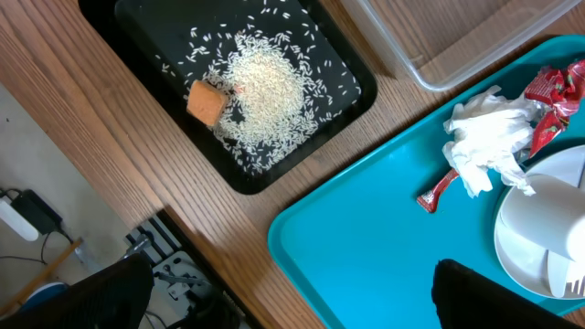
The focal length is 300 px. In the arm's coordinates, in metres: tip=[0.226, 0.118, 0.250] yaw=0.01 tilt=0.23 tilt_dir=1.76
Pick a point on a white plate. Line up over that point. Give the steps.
White plate: pixel (521, 254)
Going straight down, the gripper lands at: (302, 145)
Error right in the image ≈ 0.266 m
Error up in the image ≈ -0.128 m
Image right, in the arm's axes = (cos(yaw), sin(yaw)) = (cos(0.01), sin(0.01)) = (1.000, 0.010)
Image up, in the arm's axes = (-sin(yaw), cos(yaw)) = (-0.010, 1.000)
Move = error right × image right + error up × image up = 0.266 × (1.000, 0.010) + (-0.128) × (-0.010, 1.000) = (0.267, -0.125) m
Goal = tip + move = (0.226, 0.118) + (0.267, -0.125) = (0.493, -0.007) m
Distance to move = √(0.267² + (-0.125)²) = 0.295 m
Lined up before moving (within 0.02 m)? 0.295 ≥ 0.02, so no
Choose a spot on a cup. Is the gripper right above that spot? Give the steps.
Cup: pixel (543, 216)
Going straight down, the gripper lands at: (302, 145)
Error right in the image ≈ 0.239 m
Error up in the image ≈ -0.057 m
Image right, in the arm's axes = (cos(yaw), sin(yaw)) = (cos(0.01), sin(0.01)) = (1.000, 0.010)
Image up, in the arm's axes = (-sin(yaw), cos(yaw)) = (-0.010, 1.000)
Move = error right × image right + error up × image up = 0.239 × (1.000, 0.010) + (-0.057) × (-0.010, 1.000) = (0.240, -0.055) m
Goal = tip + move = (0.226, 0.118) + (0.240, -0.055) = (0.466, 0.063) m
Distance to move = √(0.240² + (-0.055)²) = 0.246 m
Lined up (within 0.02 m)? 0.246 ≥ 0.02, so no
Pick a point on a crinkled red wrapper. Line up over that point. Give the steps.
Crinkled red wrapper: pixel (555, 88)
Going straight down, the gripper lands at: (302, 145)
Error right in the image ≈ 0.227 m
Error up in the image ≈ 0.065 m
Image right, in the arm's axes = (cos(yaw), sin(yaw)) = (cos(0.01), sin(0.01)) = (1.000, 0.010)
Image up, in the arm's axes = (-sin(yaw), cos(yaw)) = (-0.010, 1.000)
Move = error right × image right + error up × image up = 0.227 × (1.000, 0.010) + 0.065 × (-0.010, 1.000) = (0.226, 0.067) m
Goal = tip + move = (0.226, 0.118) + (0.226, 0.067) = (0.452, 0.185) m
Distance to move = √(0.226² + 0.067²) = 0.236 m
Lined up before moving (within 0.02 m)? 0.236 ≥ 0.02, so no
